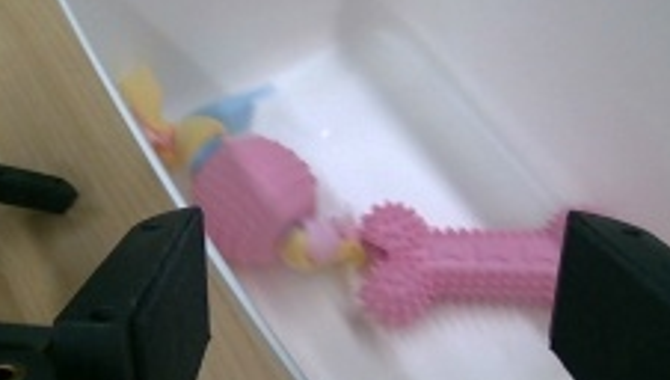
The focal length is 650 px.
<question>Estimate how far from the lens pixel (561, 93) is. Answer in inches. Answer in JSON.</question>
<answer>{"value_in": 11.5}</answer>
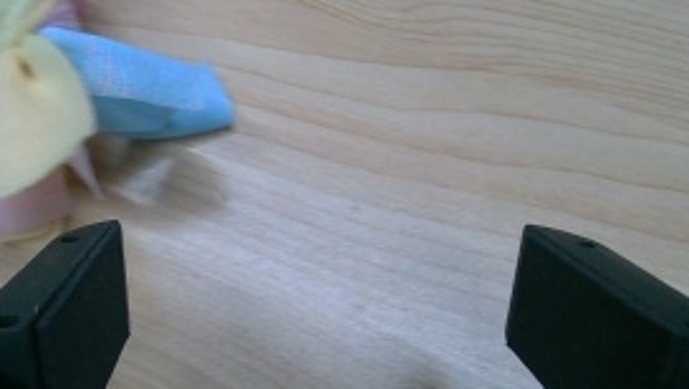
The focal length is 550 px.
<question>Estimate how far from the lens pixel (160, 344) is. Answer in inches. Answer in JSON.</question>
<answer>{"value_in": 4.5}</answer>
